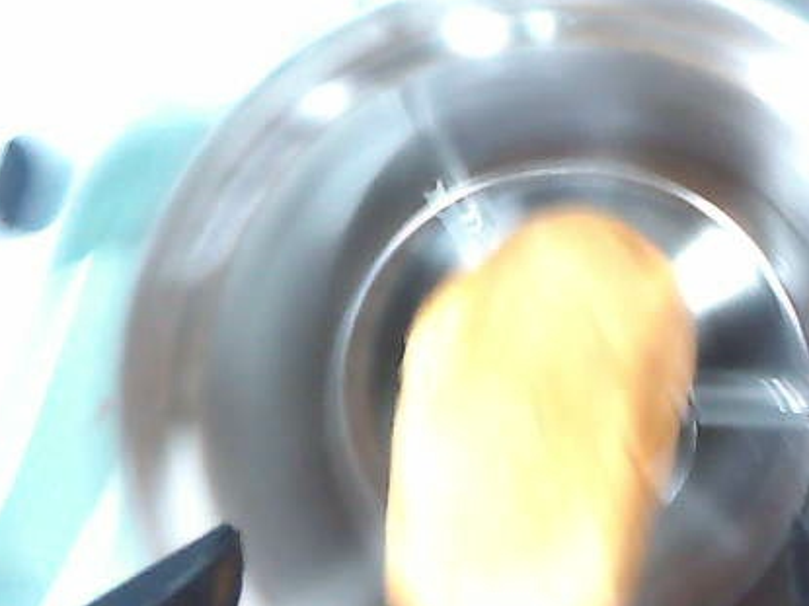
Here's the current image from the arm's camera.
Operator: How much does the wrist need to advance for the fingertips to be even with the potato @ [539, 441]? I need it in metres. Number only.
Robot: 0.031
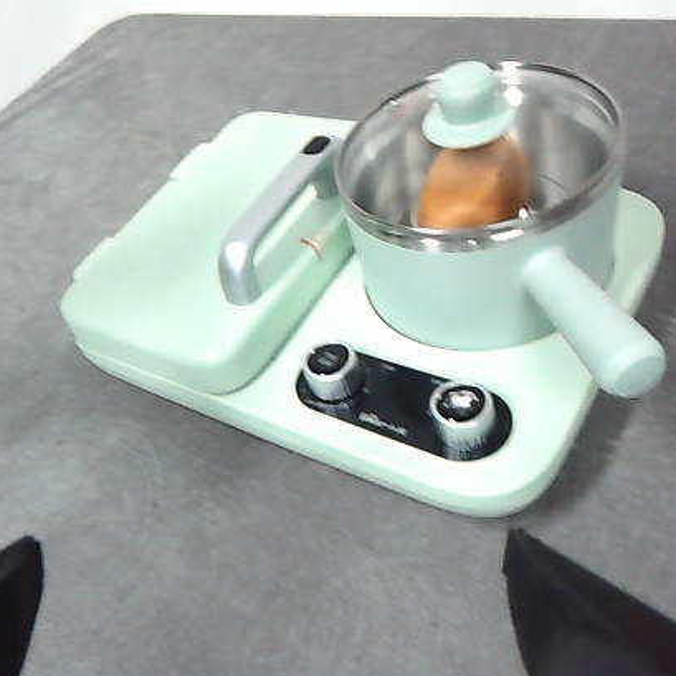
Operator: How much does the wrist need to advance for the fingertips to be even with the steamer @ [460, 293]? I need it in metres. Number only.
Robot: 0.294
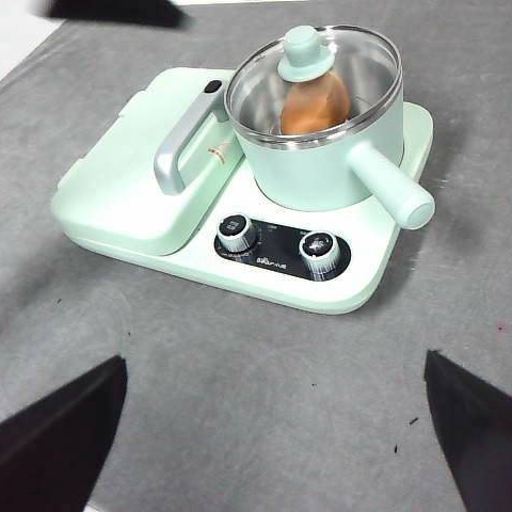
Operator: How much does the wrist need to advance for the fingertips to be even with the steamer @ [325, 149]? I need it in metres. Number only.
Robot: 0.290
